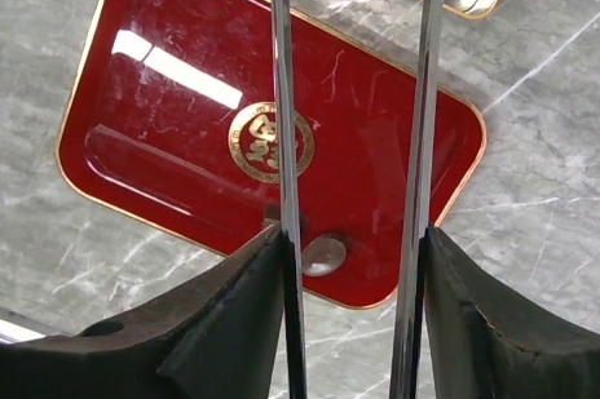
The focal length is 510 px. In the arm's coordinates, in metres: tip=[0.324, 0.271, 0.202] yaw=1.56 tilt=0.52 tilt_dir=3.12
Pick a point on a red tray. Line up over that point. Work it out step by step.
Red tray: at (168, 131)
Where the gripper would land: (365, 102)
Offset right in the image ≈ -0.127 m
Offset up in the image ≈ -0.017 m
Image right, in the arm's axes = (cos(yaw), sin(yaw)) = (cos(1.56), sin(1.56)) = (0.011, 1.000)
Image up, in the arm's axes = (-sin(yaw), cos(yaw)) = (-1.000, 0.011)
Move = offset right × image right + offset up × image up = -0.127 × (0.011, 1.000) + (-0.017) × (-1.000, 0.011) = (0.016, -0.127) m
Goal = tip + move = (0.324, 0.271) + (0.016, -0.127) = (0.340, 0.144) m
Length of the move = √(0.016² + (-0.127)²) = 0.128 m
Lined up before the move (within 0.02 m)? 0.128 ≥ 0.02, so no
